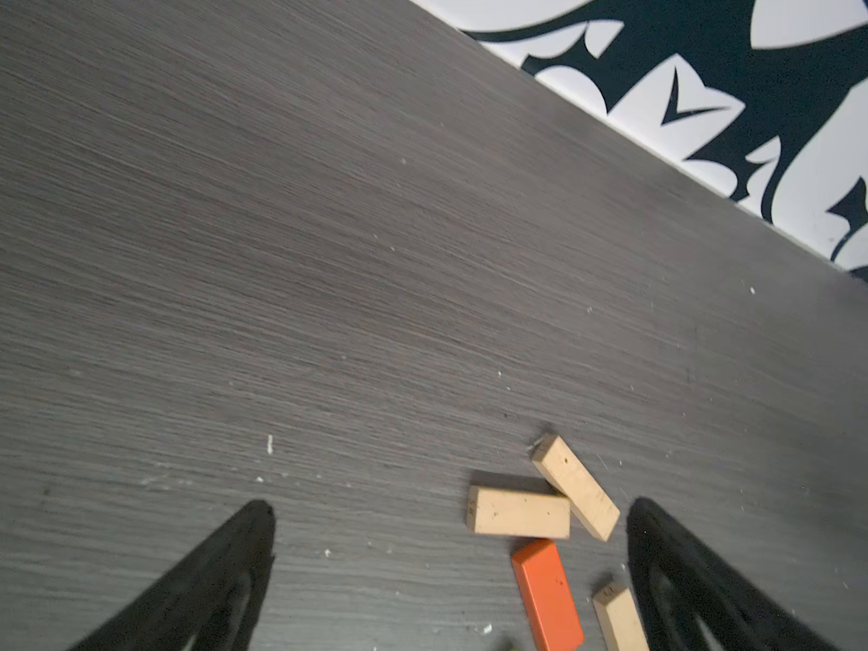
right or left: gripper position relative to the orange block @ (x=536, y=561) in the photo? left
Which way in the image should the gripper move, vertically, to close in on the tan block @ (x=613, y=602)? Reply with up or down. down
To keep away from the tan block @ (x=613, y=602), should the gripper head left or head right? left
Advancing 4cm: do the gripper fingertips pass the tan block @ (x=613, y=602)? No
